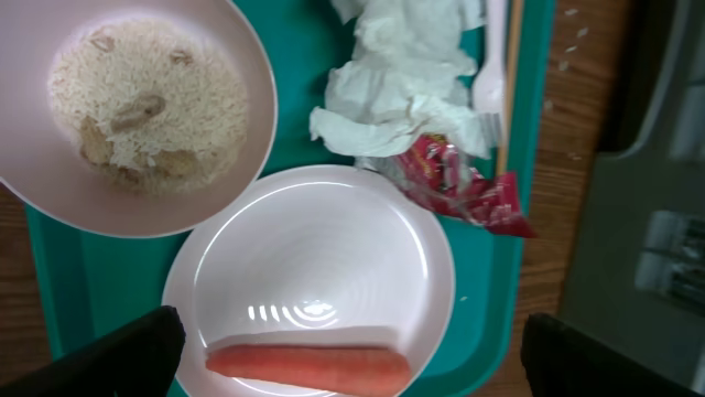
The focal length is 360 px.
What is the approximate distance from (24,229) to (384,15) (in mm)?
220

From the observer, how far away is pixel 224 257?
21.8cm

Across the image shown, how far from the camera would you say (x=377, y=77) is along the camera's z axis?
0.597 ft

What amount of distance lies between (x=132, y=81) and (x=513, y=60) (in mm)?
235

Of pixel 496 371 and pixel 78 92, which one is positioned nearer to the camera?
pixel 78 92

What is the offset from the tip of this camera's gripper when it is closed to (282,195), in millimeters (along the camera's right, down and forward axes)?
(-42, -36, 121)

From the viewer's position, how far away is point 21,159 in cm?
15.3

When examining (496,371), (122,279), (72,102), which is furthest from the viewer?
(496,371)

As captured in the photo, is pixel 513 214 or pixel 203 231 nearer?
pixel 203 231

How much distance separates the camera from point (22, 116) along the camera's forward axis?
0.518 ft

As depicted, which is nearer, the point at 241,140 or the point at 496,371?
the point at 241,140

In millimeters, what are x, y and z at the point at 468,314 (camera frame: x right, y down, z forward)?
(94, 94, 291)

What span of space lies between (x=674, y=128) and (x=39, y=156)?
14.83 inches

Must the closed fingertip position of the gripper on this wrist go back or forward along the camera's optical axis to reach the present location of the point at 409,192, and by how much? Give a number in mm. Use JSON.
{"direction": "forward", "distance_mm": 118}

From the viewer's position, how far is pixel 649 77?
0.26m

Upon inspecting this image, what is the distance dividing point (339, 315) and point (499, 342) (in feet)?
0.45

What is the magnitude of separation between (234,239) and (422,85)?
0.465 ft

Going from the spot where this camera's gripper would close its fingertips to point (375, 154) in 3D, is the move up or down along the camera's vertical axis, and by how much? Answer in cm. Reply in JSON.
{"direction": "up", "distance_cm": 5.8}

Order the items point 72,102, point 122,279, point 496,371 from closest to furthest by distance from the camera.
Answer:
point 72,102, point 122,279, point 496,371

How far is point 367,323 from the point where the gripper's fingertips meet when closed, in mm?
176

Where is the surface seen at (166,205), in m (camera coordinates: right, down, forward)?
(-0.101, 0.003, 0.192)

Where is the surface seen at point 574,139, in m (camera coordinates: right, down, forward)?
(0.179, -0.049, 0.288)

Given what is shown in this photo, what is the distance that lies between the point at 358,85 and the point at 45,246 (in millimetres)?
181

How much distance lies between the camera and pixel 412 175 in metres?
0.22

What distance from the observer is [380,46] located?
0.17 meters

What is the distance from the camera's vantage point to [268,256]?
0.751ft

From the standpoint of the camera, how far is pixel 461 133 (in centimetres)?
21.9
